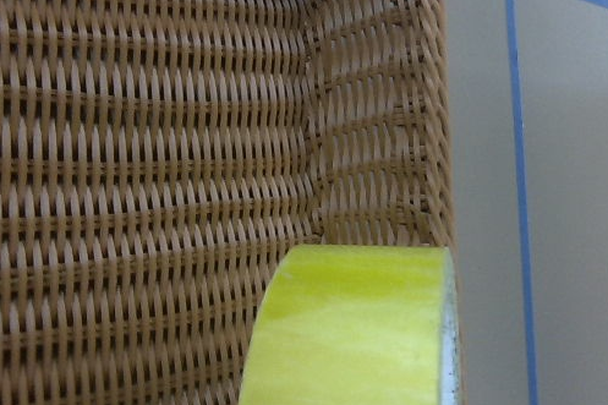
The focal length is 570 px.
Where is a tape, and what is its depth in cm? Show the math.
Location: (356, 324)
Edge pixels: (252, 337), (456, 337)
Size in the image = 456 - 252 = 204 px
Physical size ≈ 4.5 cm
Distance from the camera = focal length * physical size / size in the image = 570 * 4.5 / 204 = 12.6 cm
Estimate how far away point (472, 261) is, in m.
0.37
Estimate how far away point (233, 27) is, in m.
0.26
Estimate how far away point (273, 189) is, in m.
0.27
